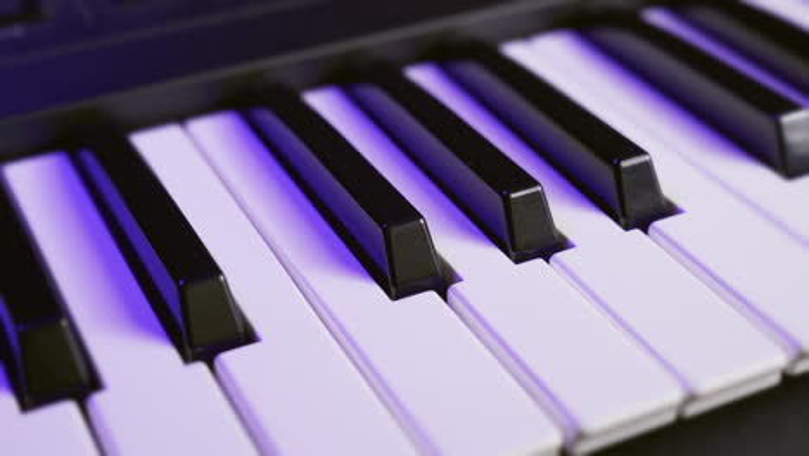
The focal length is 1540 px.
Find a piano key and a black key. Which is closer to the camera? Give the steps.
Piano key: pixel (635, 275), depth ≈ 29.8 cm
Black key: pixel (564, 135), depth ≈ 33.7 cm
Depths: 29.8 < 33.7
Answer: piano key
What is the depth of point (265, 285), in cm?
30.2
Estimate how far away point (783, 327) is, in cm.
28.4
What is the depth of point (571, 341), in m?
0.28
